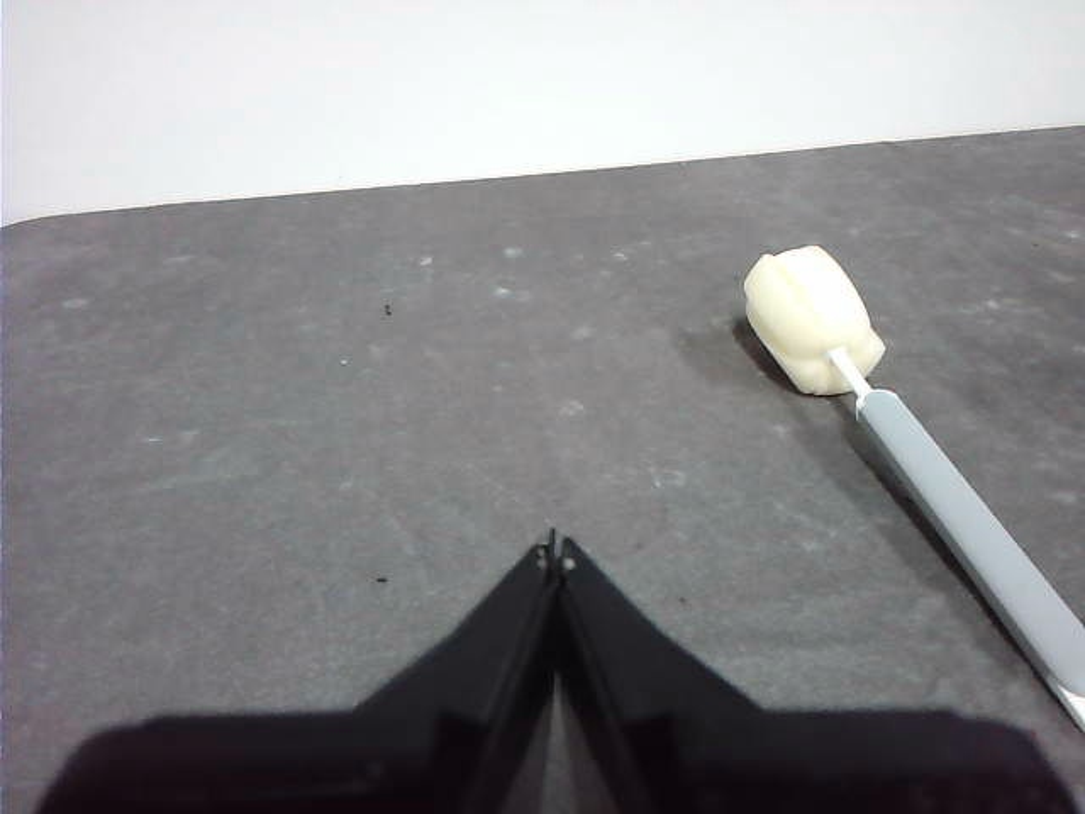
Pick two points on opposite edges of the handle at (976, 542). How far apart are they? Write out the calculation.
Actual size ≈ 2.0 cm
Endpoints: (957, 557), (1001, 524)
Apparent size = √((1001 - 957)² + (557 - 524)²) = 55 px
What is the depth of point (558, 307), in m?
0.49
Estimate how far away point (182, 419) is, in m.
0.39
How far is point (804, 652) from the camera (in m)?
0.26
